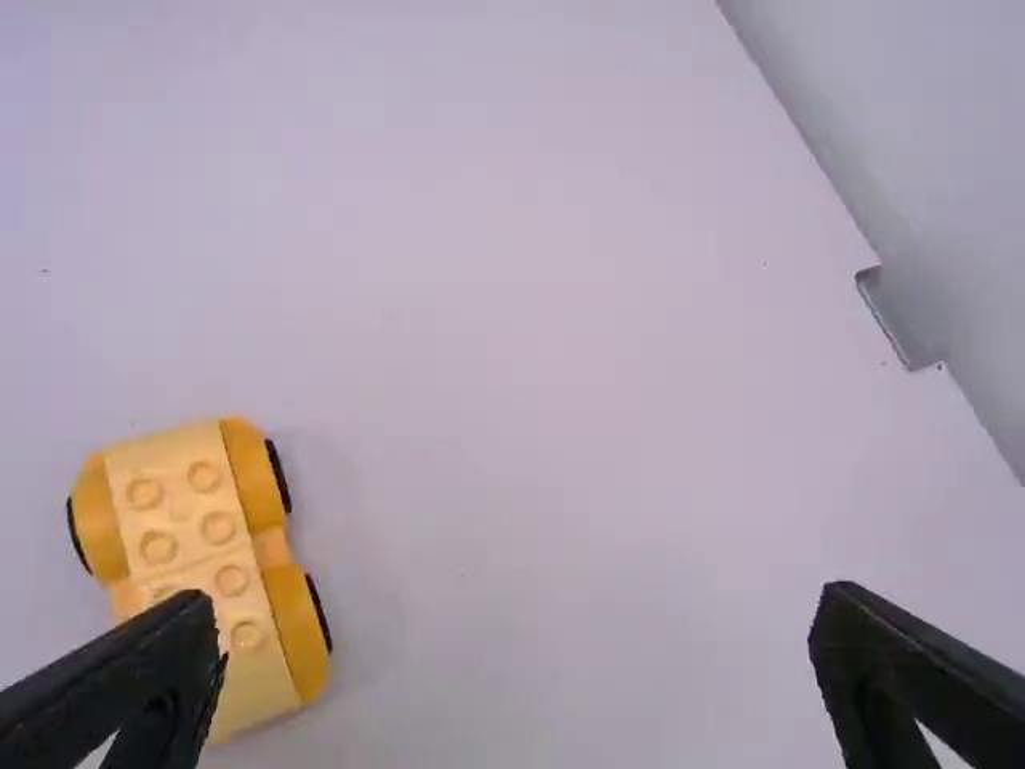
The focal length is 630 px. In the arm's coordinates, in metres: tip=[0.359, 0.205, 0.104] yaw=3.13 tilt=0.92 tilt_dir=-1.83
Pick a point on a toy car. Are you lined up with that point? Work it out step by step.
Toy car: at (180, 508)
Spot straight below the gripper: (398, 653)
Error right in the image ≈ -0.070 m
Error up in the image ≈ 0.036 m
Image right, in the arm's axes = (cos(yaw), sin(yaw)) = (cos(3.13), sin(3.13)) = (-1.000, 0.012)
Image up, in the arm's axes = (-sin(yaw), cos(yaw)) = (-0.012, -1.000)
Move = error right · image right + error up · image up = -0.070 · (-1.000, 0.012) + 0.036 · (-0.012, -1.000) = (0.070, -0.037) m
Target = tip + move = (0.359, 0.205) + (0.070, -0.037) = (0.429, 0.168) m
Distance to move = √(0.070² + (-0.037)²) = 0.079 m
Lined up (within 0.02 m)? 0.079 ≥ 0.02, so no
